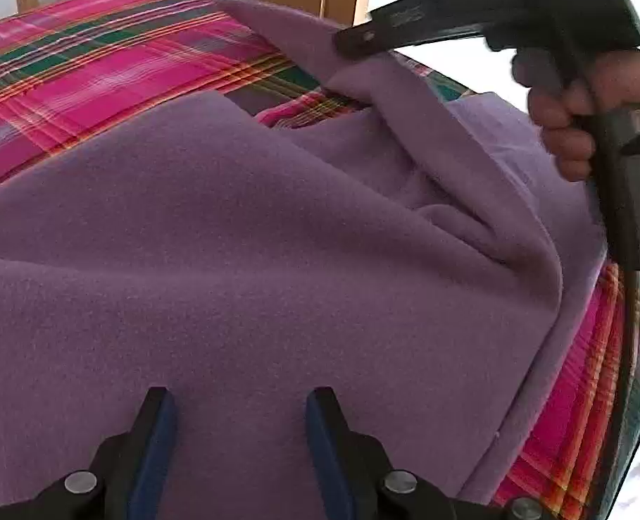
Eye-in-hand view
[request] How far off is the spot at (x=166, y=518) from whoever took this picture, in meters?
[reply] Roughly 0.091m.
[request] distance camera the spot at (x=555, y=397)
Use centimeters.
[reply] Roughly 14.9cm.
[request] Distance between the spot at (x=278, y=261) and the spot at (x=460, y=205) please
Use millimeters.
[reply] Roughly 92mm.
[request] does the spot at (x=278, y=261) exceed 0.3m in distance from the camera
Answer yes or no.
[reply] No.
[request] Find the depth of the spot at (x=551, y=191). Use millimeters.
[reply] Roughly 233mm.
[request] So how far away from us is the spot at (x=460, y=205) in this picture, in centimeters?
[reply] Roughly 18.8cm.
